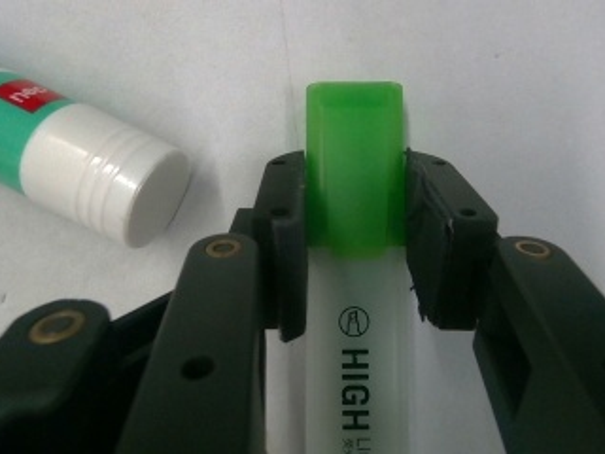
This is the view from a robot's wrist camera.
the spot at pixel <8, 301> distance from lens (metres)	0.114
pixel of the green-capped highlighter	<356, 284>
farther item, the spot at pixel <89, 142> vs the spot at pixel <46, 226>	spot at pixel <46, 226>
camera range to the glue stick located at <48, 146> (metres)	0.088
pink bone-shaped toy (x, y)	Not in view.
